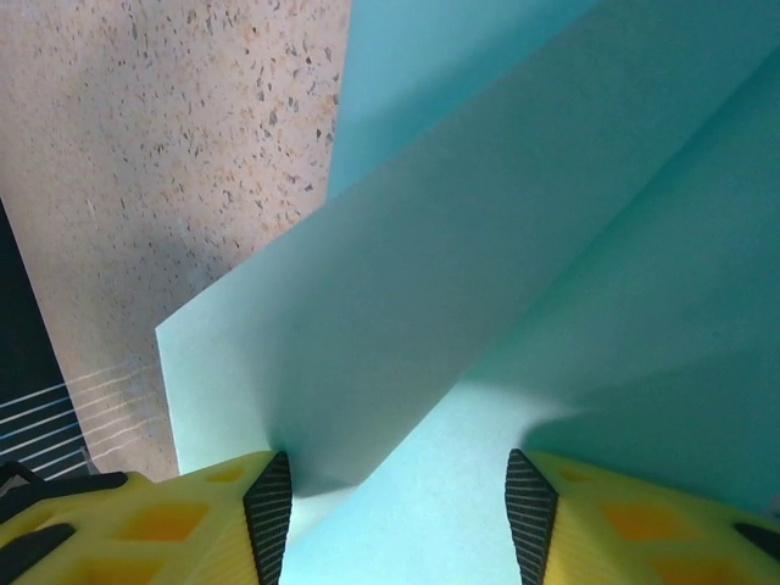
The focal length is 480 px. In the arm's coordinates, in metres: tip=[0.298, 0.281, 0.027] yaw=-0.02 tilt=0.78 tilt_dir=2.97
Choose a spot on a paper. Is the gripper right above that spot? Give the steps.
Paper: at (321, 350)
Where the gripper would land: (439, 445)
Gap right in the picture ≈ -0.015 m
Gap up in the picture ≈ 0.024 m
Picture right, in the arm's axes = (cos(yaw), sin(yaw)) = (cos(-0.02), sin(-0.02)) = (1.000, -0.020)
Picture up, in the arm's axes = (-sin(yaw), cos(yaw)) = (0.020, 1.000)
Move = gap right × picture right + gap up × picture up = -0.015 × (1.000, -0.020) + 0.024 × (0.020, 1.000) = (-0.015, 0.024) m
Target = tip + move = (0.298, 0.281) + (-0.015, 0.024) = (0.283, 0.305) m
Distance to move = √((-0.015)² + 0.024²) = 0.028 m
Lined up (within 0.02 m)? 0.028 ≥ 0.02, so no
